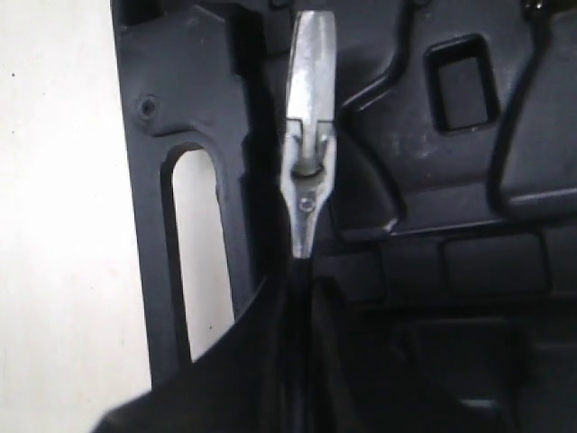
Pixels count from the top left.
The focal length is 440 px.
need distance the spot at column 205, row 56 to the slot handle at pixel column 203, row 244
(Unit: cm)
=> 7.6 centimeters.
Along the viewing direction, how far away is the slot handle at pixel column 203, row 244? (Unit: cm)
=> 18.7 centimeters.
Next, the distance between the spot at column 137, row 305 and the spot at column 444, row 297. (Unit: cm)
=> 14.0 centimeters.
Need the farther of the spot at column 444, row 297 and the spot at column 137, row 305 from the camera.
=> The spot at column 137, row 305.
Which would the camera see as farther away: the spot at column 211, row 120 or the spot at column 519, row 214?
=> The spot at column 211, row 120.
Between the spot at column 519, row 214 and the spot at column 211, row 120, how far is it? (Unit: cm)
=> 10.2 centimeters.
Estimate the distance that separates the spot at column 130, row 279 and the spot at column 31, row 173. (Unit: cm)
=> 8.5 centimeters.
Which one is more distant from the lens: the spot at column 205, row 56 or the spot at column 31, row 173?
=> The spot at column 31, row 173.
